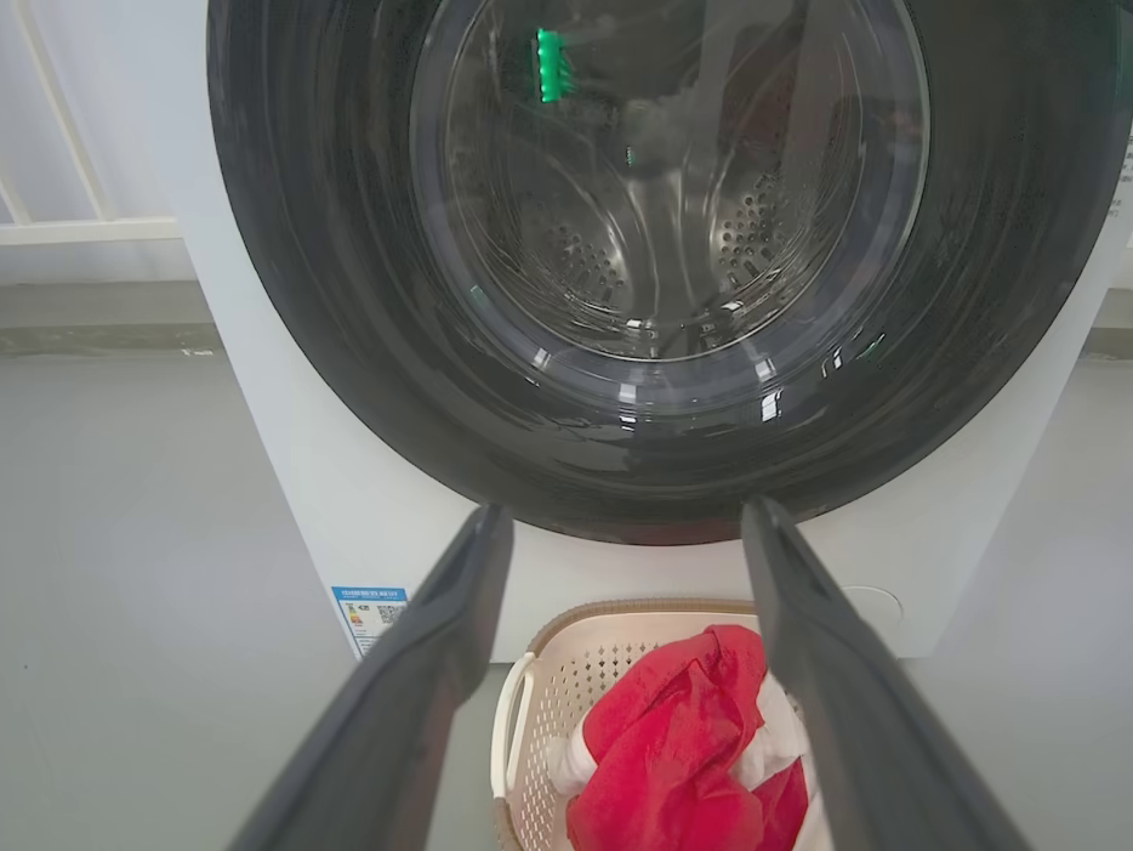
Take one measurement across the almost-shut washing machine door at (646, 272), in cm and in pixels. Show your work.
Actual size ≈ 47.3 cm
Opposite edges: (257, 272), (1081, 272)
Size in the image = 1081 − 257 = 824 px
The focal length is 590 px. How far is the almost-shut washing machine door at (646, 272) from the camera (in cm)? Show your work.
Distance = focal length × actual size / size in the image = 590 × 47.3 / 824 = 33.9 cm
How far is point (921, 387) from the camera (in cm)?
37.3
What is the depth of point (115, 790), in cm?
52.3
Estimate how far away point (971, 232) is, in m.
0.325
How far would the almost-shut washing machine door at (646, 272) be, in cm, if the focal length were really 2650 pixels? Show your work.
Distance = focal length × actual size / size in the image = 2650 × 47.3 / 824 = 152.1 cm
